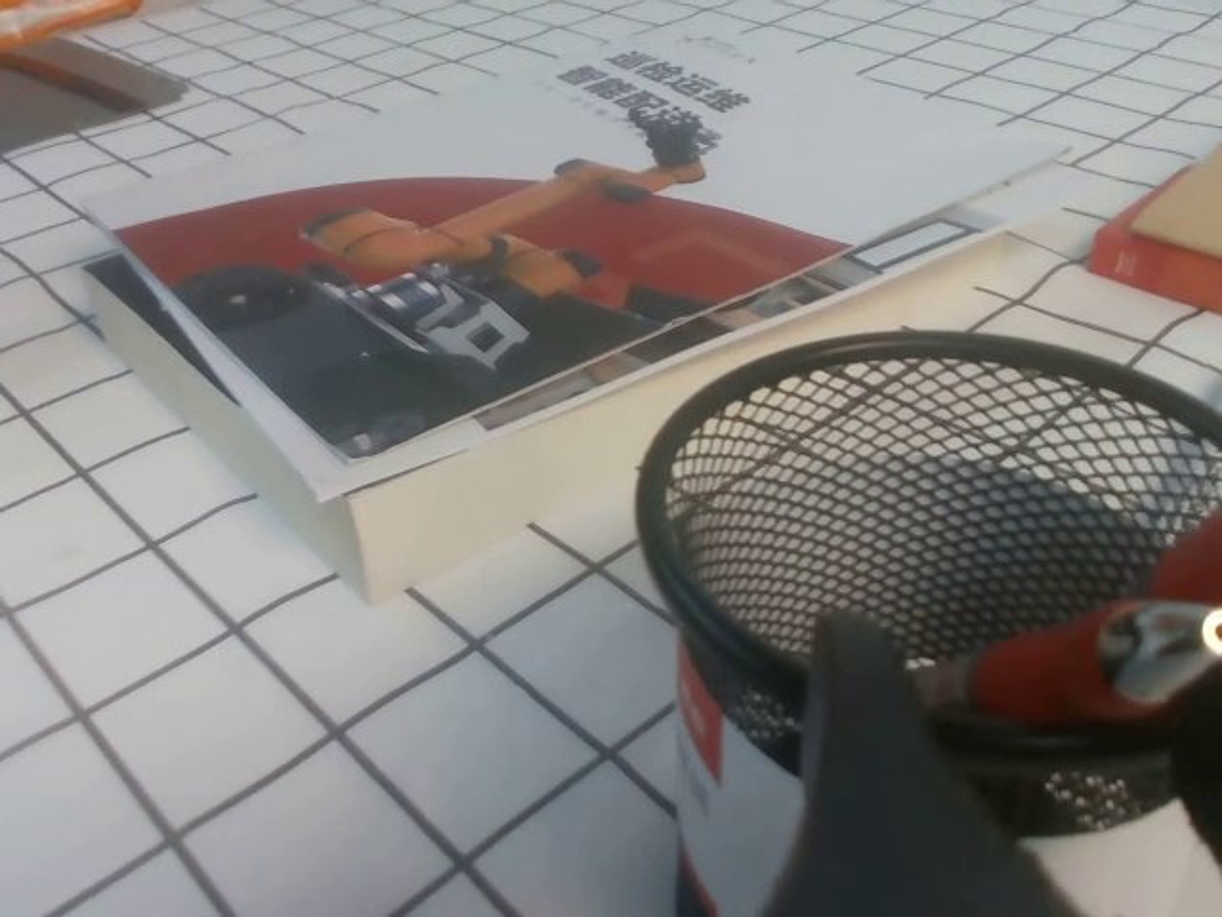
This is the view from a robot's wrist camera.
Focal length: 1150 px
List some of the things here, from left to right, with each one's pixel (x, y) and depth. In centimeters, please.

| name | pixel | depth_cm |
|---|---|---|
| black mesh pen holder | [951, 491] | 20.8 |
| red book | [1186, 276] | 39.3 |

